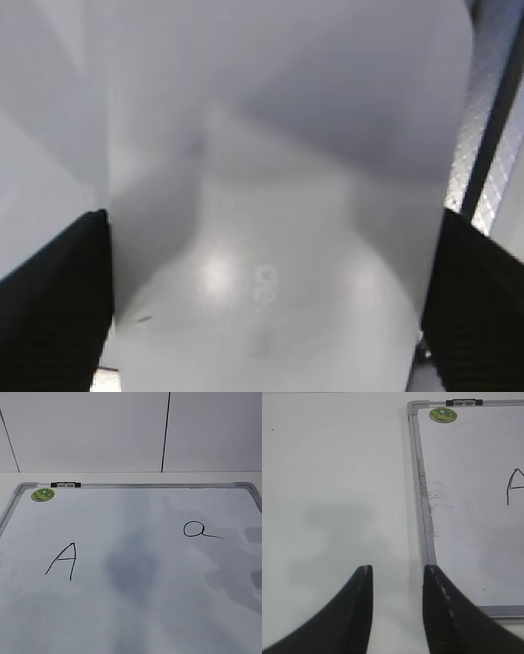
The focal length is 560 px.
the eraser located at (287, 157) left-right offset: 0.4 cm right
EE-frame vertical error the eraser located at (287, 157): 2.7 cm up
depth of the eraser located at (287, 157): 10.0 cm
